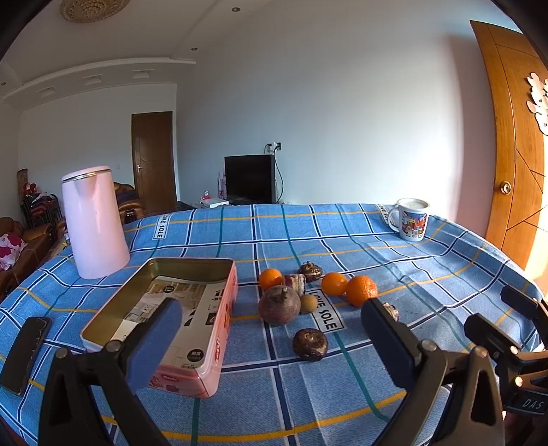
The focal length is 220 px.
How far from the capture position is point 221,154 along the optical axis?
2.665 m

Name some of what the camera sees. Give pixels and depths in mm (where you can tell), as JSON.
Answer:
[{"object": "open pink tin", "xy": [195, 314], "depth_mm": 255}, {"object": "wooden door", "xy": [513, 137]}, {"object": "printed mug", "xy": [411, 219], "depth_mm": 473}, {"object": "black phone", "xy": [24, 355]}, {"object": "pink kettle", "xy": [95, 222], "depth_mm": 310}, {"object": "purple mangosteen", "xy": [279, 305], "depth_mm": 229}]

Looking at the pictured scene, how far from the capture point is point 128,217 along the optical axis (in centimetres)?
267.6

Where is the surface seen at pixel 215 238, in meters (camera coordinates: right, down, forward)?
(-0.134, 0.036, 0.483)

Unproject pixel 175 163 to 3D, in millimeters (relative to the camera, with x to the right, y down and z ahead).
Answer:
(-2086, -1281, 4136)

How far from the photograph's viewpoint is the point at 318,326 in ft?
0.781

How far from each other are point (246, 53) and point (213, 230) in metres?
2.418

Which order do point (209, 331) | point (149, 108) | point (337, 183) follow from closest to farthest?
point (209, 331), point (337, 183), point (149, 108)

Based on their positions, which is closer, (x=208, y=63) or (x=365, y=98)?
(x=365, y=98)

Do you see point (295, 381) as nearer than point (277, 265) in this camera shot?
Yes

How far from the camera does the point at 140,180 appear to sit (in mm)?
3671

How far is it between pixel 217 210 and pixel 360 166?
1.133m

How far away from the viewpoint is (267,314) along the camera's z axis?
23.1 cm

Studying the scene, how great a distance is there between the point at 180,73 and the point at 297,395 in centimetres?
463.0

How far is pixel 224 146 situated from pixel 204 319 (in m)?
2.631

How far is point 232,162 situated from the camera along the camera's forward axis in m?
2.149

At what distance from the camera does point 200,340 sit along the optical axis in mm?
210

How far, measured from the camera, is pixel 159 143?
3.785m
